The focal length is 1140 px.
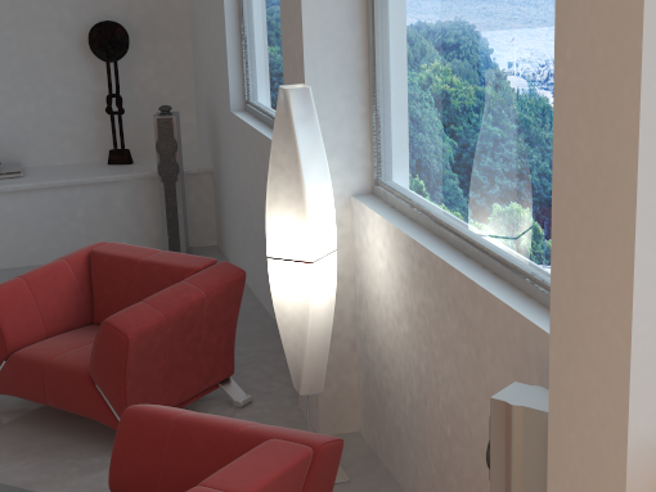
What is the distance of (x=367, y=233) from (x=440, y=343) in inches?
35.9

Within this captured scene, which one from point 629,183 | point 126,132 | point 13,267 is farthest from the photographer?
point 126,132

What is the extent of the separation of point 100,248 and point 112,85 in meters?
3.11

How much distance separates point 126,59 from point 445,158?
5198 millimetres

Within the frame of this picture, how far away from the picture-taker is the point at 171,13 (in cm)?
912

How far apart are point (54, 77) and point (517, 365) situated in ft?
20.3

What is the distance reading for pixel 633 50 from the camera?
2.46 meters

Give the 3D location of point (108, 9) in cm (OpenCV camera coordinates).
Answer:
(-173, -187, 897)

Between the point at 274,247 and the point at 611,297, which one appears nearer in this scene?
the point at 611,297

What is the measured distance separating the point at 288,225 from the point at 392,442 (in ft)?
3.67

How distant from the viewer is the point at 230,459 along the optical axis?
4018 millimetres

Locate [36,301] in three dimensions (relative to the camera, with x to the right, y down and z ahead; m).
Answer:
(-1.54, 0.29, 5.99)

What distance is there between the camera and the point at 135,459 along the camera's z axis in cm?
425

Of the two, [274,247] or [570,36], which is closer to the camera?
[570,36]

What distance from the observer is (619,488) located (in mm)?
2739

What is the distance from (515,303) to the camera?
148 inches

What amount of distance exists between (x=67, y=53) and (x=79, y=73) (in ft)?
0.60

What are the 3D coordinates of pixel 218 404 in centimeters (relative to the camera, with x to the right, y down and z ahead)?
(-58, 84, 604)

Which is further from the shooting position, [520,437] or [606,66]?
[520,437]

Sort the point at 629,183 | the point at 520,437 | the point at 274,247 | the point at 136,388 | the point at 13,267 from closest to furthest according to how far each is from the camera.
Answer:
1. the point at 629,183
2. the point at 520,437
3. the point at 274,247
4. the point at 136,388
5. the point at 13,267

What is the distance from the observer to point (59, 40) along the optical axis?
893 cm

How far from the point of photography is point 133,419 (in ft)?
14.1

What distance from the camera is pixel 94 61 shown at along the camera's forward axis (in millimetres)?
9039
